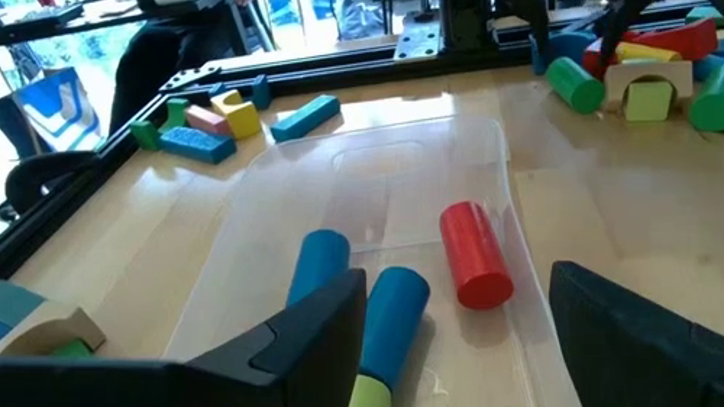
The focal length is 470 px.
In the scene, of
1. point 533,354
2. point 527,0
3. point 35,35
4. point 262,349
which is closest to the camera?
point 262,349

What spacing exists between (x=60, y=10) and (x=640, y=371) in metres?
2.389

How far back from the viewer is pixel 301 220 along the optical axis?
355mm

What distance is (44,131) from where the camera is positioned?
2240mm

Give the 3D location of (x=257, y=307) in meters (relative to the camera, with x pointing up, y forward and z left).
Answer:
(-0.064, 0.292, 0.063)

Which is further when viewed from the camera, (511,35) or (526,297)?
(511,35)

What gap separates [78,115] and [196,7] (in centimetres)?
108.8

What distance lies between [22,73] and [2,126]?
55.9 cm

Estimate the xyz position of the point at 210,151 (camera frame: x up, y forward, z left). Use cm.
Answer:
(4.9, 45.0, 14.0)

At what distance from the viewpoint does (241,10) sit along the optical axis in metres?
2.079

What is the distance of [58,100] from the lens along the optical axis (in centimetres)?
235.6

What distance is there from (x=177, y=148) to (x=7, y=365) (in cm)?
47.8

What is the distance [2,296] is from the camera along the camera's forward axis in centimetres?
33.3

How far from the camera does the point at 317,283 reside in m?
0.250

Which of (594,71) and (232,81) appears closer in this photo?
(594,71)

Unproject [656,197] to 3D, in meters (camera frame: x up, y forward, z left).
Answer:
(0.004, 0.289, -0.192)

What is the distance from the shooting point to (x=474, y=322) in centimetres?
24.5

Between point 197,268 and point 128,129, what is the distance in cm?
26.3

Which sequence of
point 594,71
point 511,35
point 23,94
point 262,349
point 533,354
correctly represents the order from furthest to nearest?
1. point 23,94
2. point 511,35
3. point 594,71
4. point 533,354
5. point 262,349

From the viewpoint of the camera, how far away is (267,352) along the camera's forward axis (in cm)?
6.4

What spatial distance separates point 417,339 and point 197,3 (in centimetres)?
183.5

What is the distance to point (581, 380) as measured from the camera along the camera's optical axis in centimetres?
8.6

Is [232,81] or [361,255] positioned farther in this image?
[232,81]
